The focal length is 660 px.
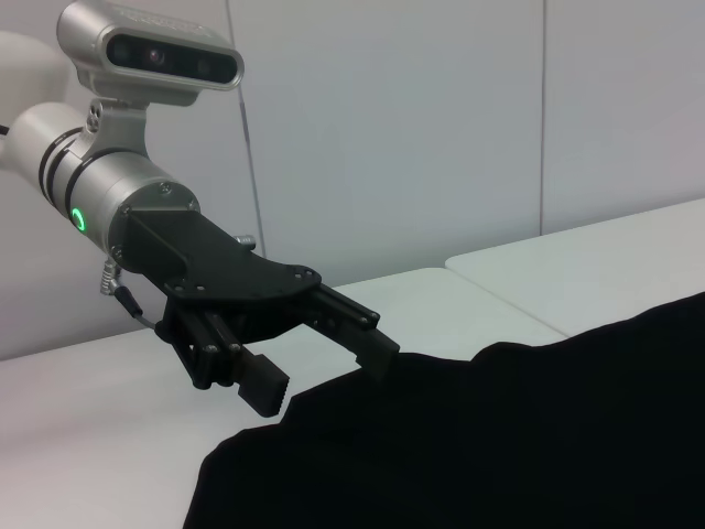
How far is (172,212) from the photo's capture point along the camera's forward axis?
1.333 feet

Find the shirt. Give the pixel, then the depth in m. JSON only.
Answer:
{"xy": [496, 441], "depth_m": 0.489}

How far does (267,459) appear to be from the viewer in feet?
1.589

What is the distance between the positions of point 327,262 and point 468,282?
0.640 feet

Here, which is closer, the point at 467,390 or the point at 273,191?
the point at 467,390

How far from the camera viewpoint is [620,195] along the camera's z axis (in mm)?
1002

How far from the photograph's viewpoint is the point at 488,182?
3.026 feet

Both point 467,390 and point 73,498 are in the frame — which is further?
point 467,390

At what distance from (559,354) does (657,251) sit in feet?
1.038

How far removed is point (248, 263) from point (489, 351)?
319mm

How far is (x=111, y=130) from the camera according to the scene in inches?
16.16

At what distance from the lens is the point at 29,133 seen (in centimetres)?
43.0

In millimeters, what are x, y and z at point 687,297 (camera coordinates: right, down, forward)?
(344, 32, 705)

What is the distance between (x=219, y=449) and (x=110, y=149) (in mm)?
231

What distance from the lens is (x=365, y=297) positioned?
0.787 metres

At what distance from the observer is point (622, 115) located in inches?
37.53

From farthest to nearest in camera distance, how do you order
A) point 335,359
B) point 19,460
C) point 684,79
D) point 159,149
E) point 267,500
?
point 684,79 → point 159,149 → point 335,359 → point 19,460 → point 267,500

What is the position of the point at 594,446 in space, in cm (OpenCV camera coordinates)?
(16.6, 12.8, 47.6)
